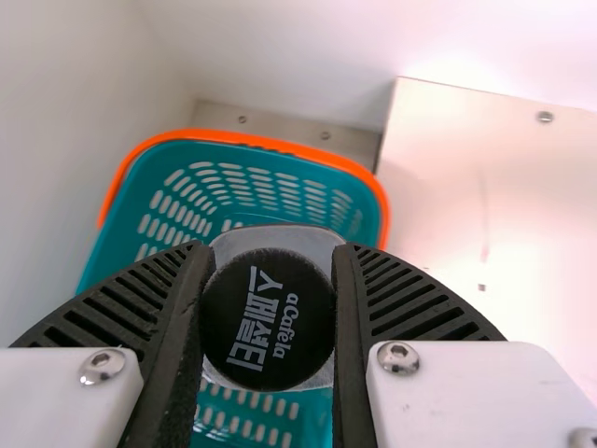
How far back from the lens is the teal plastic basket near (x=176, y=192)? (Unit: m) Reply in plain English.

I'd estimate 0.437m.

